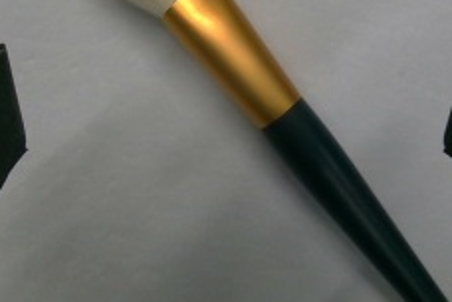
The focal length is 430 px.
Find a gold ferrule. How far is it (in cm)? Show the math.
Pixel: (205, 18)
Edge pixels: (212, 72), (256, 34)
Apparent span = √((256 − 212)² + (72 − 34)²) = 58 px
Real span ≈ 1.8 cm
Distance = focal length × real span ÷ apparent span = 430 × 1.8 ÷ 58 = 13.3 cm
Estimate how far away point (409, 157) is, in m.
0.15
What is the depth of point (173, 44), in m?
0.14
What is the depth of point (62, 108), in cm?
14.0
